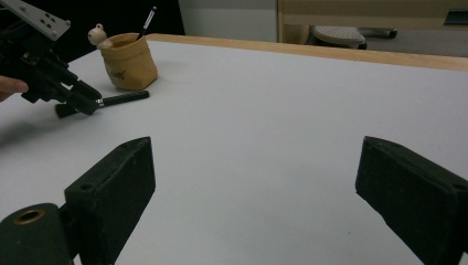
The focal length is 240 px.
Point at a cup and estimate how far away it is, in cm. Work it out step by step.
Position in the image: (129, 63)
Edge pixels: (106, 71), (150, 54)
Size in the image = sqrt((150 - 106)**2 + (71 - 54)**2) = 47 px
True size ~ 7.9 cm
Distance from the camera = focal length * true size / size in the image = 240 * 7.9 / 47 = 40.3 cm
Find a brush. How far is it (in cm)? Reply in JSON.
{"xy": [65, 110], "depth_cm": 37.6}
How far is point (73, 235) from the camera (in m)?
0.059
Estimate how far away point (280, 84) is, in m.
0.368
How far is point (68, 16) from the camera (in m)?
1.069
